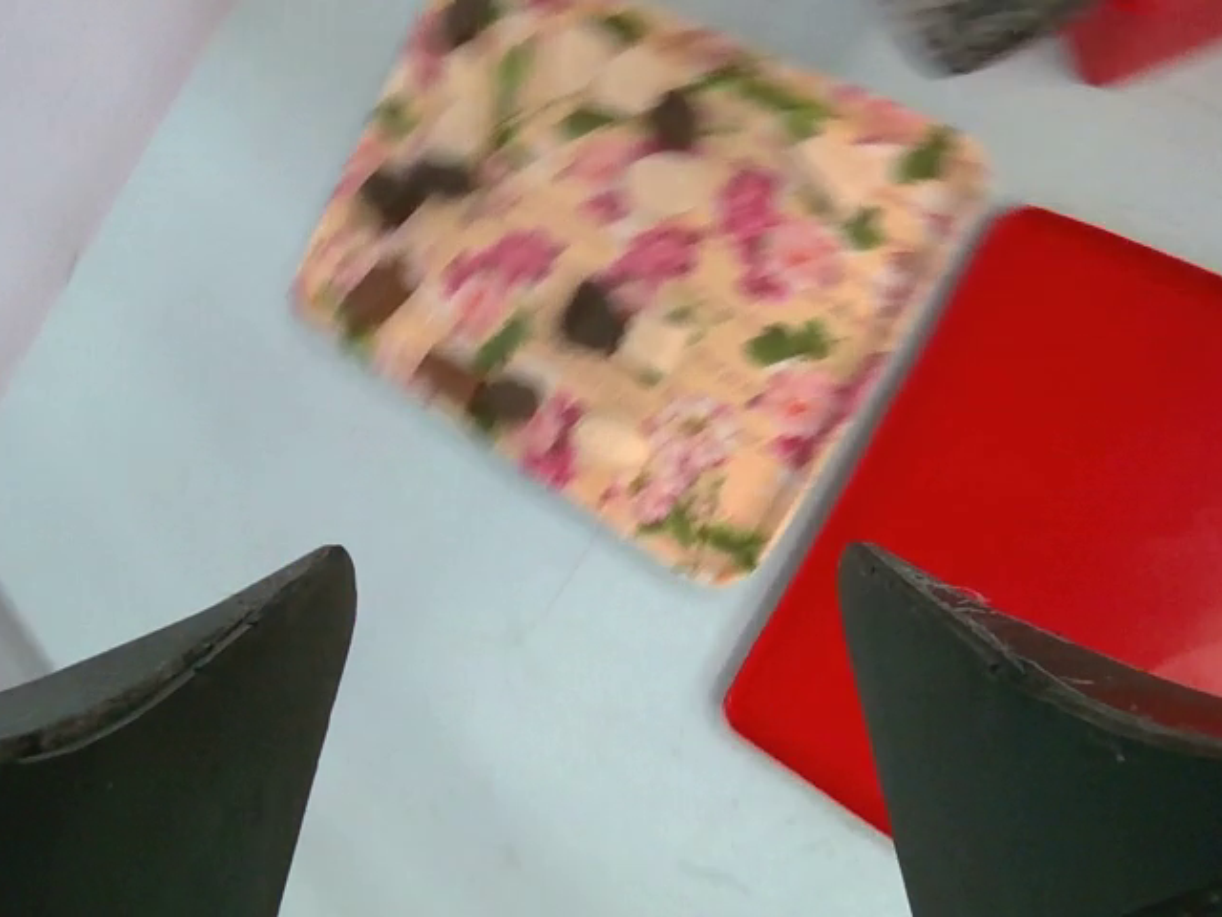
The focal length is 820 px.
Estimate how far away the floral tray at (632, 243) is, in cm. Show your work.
True span ≈ 21.8 cm
Edge pixels: (494, 449), (739, 48)
Span in pixels = sqrt((739 - 494)^2 + (449 - 48)^2) = 470 px
Depth = focal length * true span / span in pixels = 820 * 21.8 / 470 = 38.0 cm
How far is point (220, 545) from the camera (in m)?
0.48
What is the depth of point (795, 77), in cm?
35.9
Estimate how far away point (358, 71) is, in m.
0.46
